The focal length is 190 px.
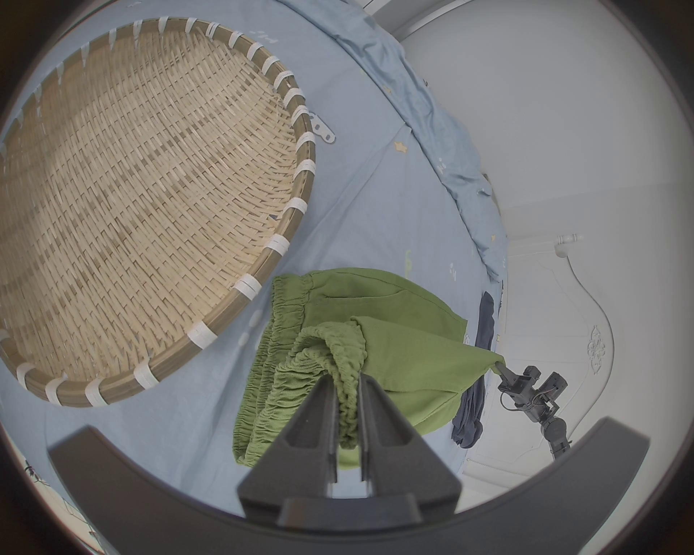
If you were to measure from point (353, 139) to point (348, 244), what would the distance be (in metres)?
0.167

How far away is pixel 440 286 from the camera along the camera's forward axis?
1.195 feet

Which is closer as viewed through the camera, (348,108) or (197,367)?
(197,367)

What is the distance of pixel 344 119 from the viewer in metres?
0.231

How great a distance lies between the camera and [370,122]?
268 mm

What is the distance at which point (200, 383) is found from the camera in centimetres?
11.0

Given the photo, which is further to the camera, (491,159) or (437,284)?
(491,159)

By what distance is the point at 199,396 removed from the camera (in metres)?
0.107

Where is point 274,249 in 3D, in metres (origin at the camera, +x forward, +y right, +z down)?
(0.086, -0.034, -0.014)

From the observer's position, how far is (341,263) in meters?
0.207

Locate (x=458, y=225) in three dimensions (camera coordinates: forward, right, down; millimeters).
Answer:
(486, 327, -153)

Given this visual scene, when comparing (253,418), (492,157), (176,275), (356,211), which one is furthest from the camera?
(492,157)

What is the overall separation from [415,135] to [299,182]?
44.7cm

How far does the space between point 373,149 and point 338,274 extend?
222 millimetres

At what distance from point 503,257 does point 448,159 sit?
0.571 m

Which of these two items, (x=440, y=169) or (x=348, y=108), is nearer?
(x=348, y=108)

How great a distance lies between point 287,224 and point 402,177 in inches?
11.79

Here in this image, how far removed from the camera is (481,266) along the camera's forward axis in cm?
63.3

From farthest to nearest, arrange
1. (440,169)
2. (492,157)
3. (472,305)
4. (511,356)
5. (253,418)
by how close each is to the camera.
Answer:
(492,157) → (511,356) → (472,305) → (440,169) → (253,418)

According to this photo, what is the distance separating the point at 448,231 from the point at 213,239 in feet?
1.561

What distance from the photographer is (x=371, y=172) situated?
0.837ft

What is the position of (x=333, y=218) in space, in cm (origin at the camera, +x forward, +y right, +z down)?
(20.4, -1.5, -6.7)

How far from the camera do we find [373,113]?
28.0 centimetres
